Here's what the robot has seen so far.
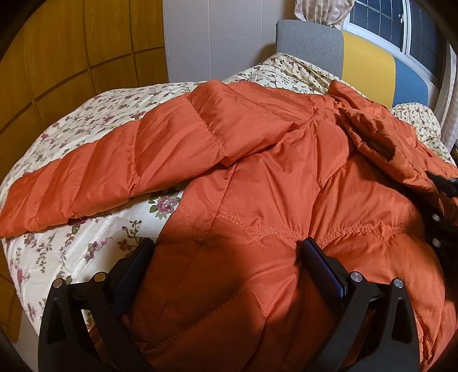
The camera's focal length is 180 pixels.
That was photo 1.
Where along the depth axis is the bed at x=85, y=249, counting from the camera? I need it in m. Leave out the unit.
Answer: 0.103
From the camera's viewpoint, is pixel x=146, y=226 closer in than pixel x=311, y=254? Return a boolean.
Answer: False
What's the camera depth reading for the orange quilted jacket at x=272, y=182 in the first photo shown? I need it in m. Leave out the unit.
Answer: 0.114
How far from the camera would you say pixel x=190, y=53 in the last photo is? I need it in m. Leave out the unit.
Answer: 1.146
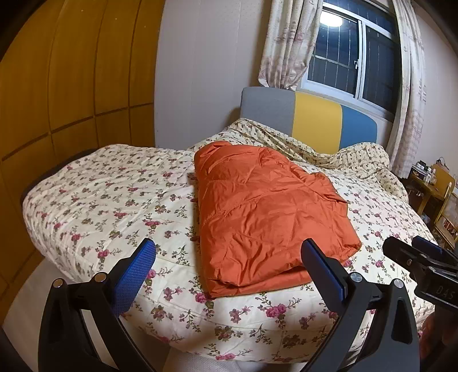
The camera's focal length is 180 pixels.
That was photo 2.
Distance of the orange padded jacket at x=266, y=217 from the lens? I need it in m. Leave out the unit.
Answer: 0.223
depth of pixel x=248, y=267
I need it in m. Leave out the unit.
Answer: 0.193
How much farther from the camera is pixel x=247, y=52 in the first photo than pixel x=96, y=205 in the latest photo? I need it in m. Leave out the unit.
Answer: 0.662
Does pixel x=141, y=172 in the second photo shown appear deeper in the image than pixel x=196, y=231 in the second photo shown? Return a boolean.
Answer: True
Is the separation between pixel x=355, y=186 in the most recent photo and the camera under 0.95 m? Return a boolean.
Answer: True
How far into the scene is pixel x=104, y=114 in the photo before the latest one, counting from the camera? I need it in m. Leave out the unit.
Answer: 0.313
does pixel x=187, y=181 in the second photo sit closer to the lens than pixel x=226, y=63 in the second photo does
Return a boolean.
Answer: True
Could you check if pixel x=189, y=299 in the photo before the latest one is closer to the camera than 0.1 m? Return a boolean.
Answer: True
